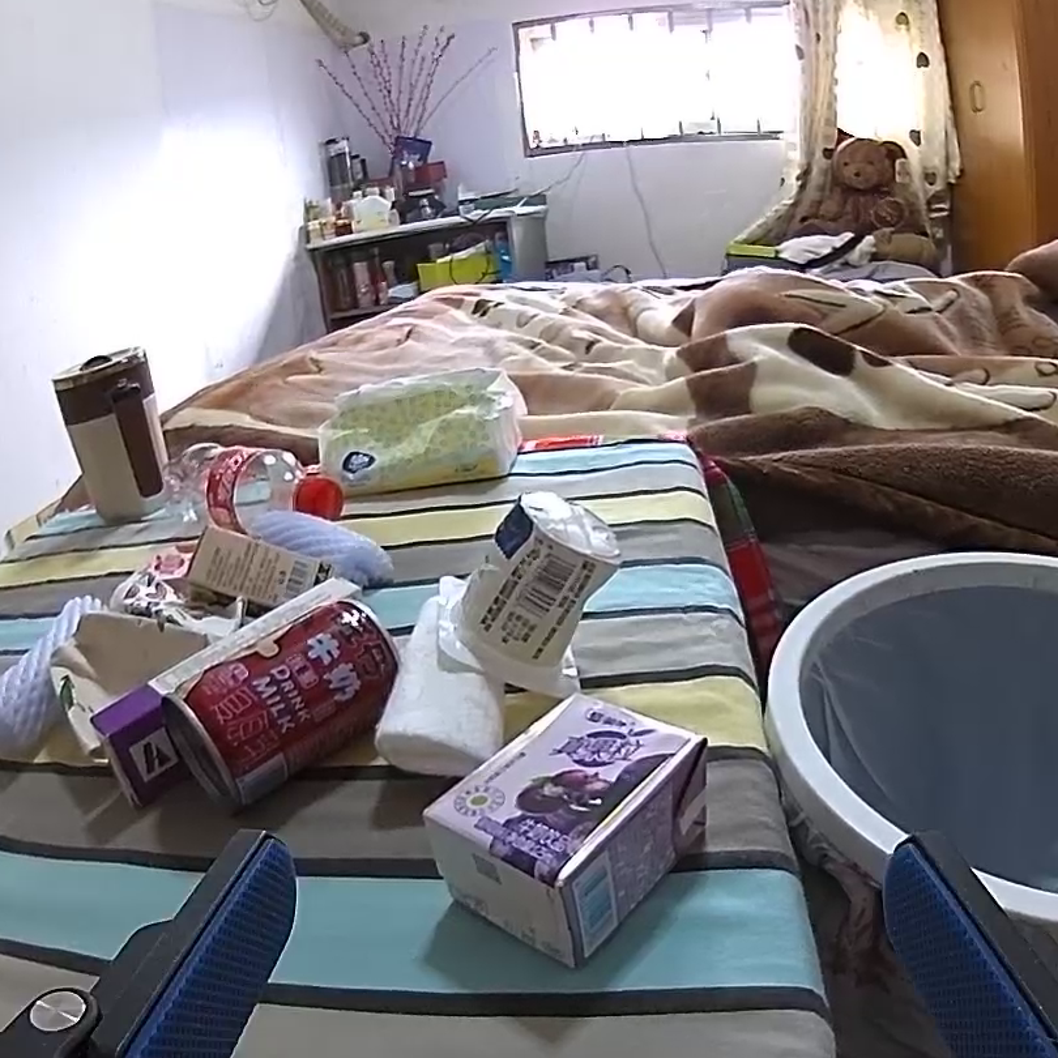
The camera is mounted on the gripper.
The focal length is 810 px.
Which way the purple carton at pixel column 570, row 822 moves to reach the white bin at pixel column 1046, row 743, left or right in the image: right.
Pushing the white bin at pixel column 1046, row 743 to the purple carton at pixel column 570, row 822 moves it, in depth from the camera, closer
